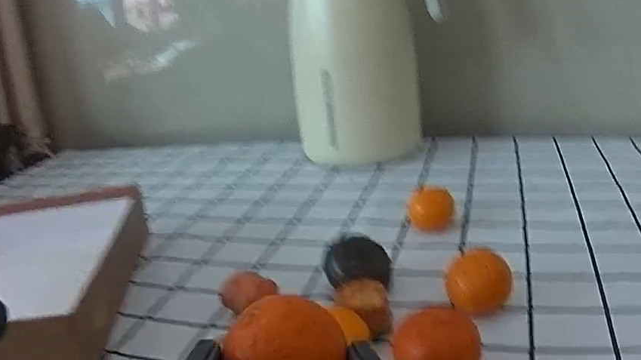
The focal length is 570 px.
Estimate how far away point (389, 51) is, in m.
0.546
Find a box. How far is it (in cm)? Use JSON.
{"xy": [60, 261], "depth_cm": 45.4}
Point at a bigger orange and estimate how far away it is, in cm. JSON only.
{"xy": [287, 349], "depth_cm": 12.1}
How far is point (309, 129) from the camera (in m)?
0.599
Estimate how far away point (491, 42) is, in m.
0.613
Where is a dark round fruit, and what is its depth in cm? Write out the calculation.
Pixel: (354, 257)
Edges: (324, 260), (390, 262)
Size in the image = √((390 − 324)² + (262 − 260)²) = 66 px
Physical size ≈ 4.2 cm
Distance = focal length × physical size / size in the image = 570 × 4.2 / 66 = 36.3 cm
